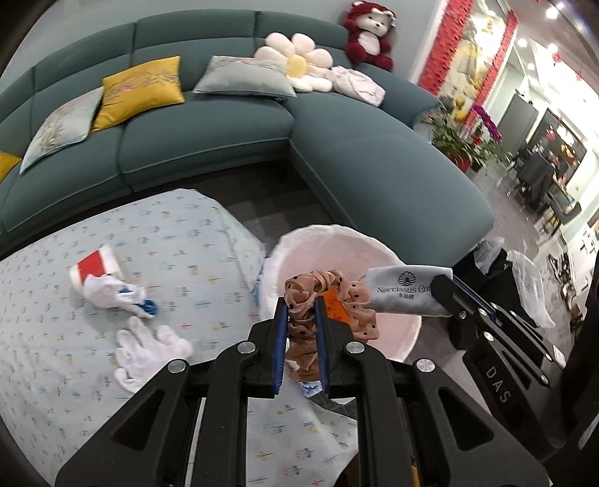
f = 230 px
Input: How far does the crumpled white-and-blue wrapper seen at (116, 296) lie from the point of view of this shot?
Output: 21.7cm
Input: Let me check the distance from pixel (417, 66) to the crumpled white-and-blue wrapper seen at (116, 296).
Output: 192.3cm
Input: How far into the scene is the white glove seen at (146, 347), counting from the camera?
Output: 23.5cm
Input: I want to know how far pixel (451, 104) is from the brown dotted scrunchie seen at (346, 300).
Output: 244.7cm
